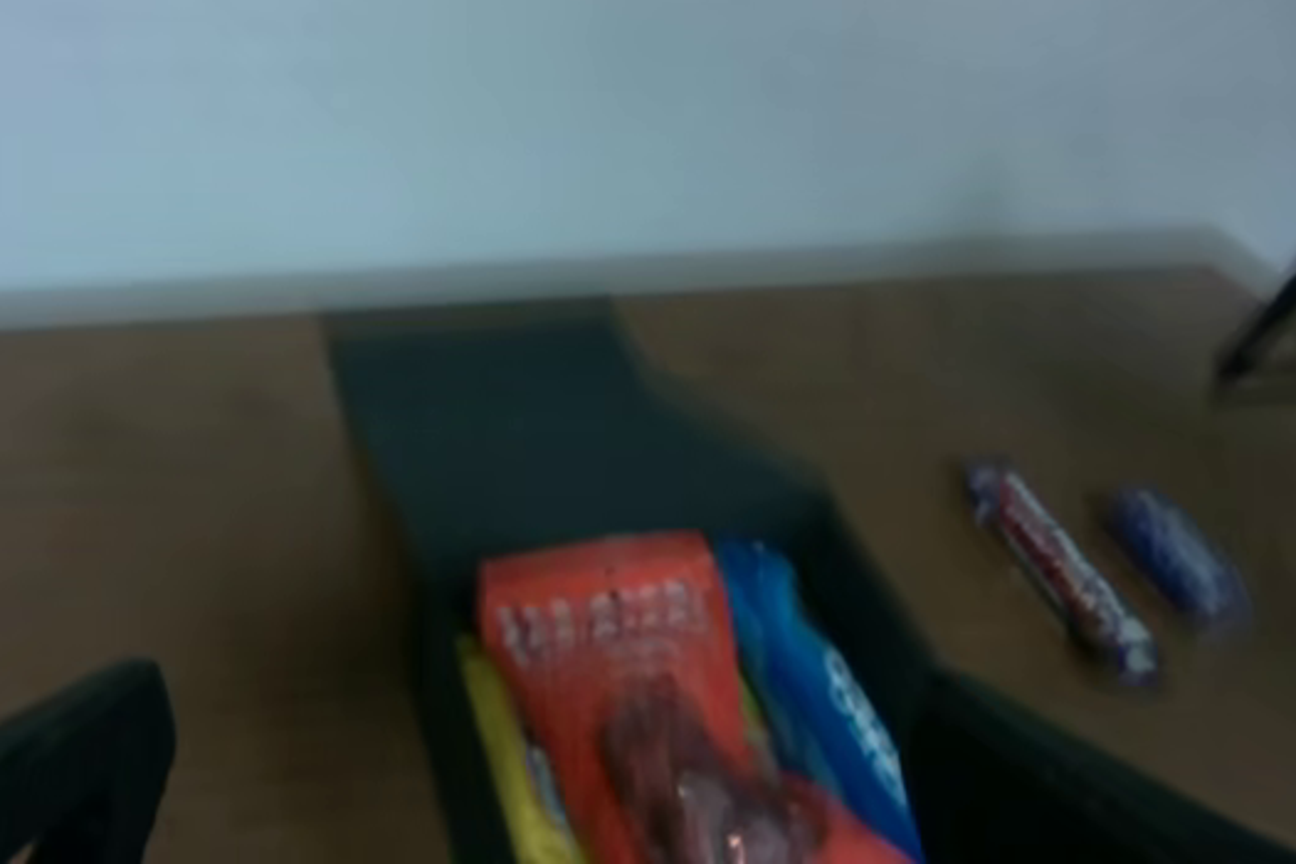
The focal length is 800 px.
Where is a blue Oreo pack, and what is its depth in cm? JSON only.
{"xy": [830, 731], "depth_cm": 33.2}
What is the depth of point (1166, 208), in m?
0.80
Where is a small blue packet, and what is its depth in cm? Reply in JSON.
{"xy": [1181, 564], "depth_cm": 47.0}
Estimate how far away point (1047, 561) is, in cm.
46.0
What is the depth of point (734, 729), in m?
0.29
